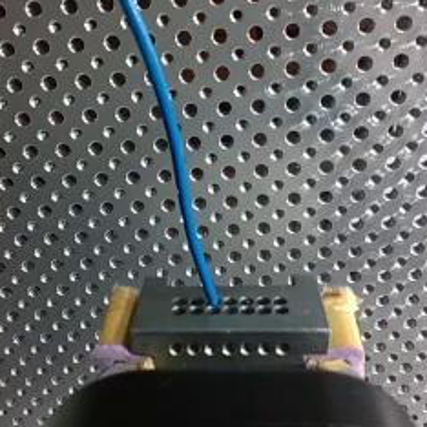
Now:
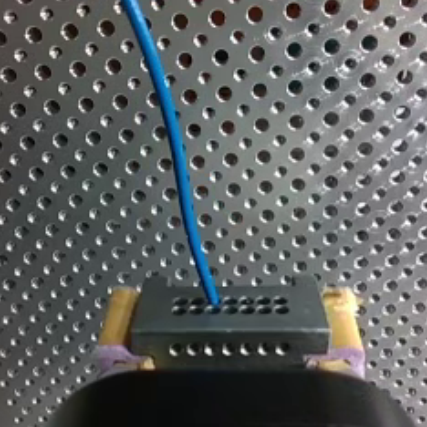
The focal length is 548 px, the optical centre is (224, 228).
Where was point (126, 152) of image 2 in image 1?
[127, 163]
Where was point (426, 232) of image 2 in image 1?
[417, 248]
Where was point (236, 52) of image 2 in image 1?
[237, 68]
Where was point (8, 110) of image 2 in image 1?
[13, 119]
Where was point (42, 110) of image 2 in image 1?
[47, 120]
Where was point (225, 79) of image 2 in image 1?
[225, 94]
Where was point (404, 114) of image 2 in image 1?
[397, 132]
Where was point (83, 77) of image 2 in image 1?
[87, 89]
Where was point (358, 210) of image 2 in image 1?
[352, 225]
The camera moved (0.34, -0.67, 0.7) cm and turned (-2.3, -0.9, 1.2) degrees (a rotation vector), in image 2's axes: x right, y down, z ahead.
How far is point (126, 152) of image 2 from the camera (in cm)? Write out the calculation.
In image 1: (127, 163)
Lens distortion: small
Corrected for the turn = (127, 163) rotated by (2.3, 0.9, -1.2) degrees = (134, 143)
Disparity in y = 143 − 152 = -9 px, too small to triangulate
Depth by eye ≈ 33.2 cm
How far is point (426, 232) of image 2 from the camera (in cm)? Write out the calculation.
In image 1: (417, 248)
Lens distortion: small
Corrected for the turn = (417, 248) rotated by (2.3, 0.9, -1.2) degrees = (427, 222)
Disparity in y = 222 − 232 = -10 px
Pixels from centre = 222 − 228 = -6 px
Depth = (focal length × move down − pixels from centre × move ahead) ÷ disparity = (548 × (-0.67) − (-6) × 0.7) ÷ (-10) = (-367.16 − (-4.2)) ÷ (-10) = -362.96 ÷ (-10) = 36.3 cm
